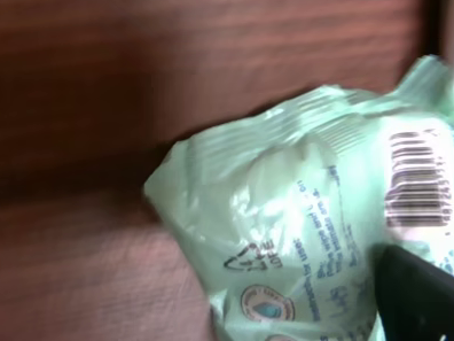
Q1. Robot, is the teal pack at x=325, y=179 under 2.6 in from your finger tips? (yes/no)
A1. yes

